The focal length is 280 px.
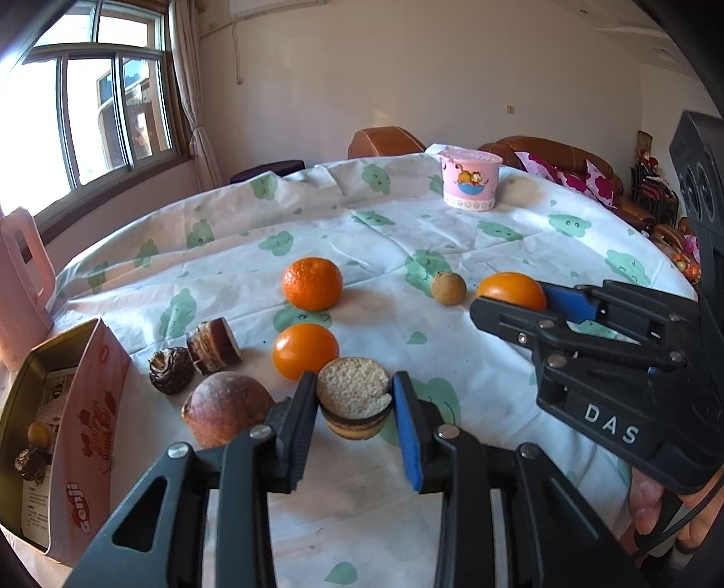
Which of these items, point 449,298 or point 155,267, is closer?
point 449,298

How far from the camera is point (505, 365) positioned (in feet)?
0.509

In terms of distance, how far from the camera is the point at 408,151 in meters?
1.220

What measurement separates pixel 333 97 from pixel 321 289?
7.931 feet

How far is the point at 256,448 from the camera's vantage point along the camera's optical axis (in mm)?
65

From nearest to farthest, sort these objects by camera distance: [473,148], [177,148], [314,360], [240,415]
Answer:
[240,415] < [314,360] < [177,148] < [473,148]

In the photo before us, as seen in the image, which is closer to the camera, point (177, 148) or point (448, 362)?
point (448, 362)

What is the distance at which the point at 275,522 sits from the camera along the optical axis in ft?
0.296

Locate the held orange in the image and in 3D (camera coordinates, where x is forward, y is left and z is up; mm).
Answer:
(512, 291), at (126, -76, 2)

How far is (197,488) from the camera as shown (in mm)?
53

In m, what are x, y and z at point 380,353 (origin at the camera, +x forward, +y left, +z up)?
(0.174, -0.012, -0.038)

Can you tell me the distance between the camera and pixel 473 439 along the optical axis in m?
0.070

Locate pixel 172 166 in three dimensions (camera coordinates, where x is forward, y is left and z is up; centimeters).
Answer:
(152.7, 137.1, 96.5)

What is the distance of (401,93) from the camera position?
1.939 meters

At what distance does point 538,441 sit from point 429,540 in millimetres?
77

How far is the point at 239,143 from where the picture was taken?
2027mm

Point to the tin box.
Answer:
(86, 407)

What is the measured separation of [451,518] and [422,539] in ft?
0.222

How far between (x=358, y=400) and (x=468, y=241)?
0.829ft
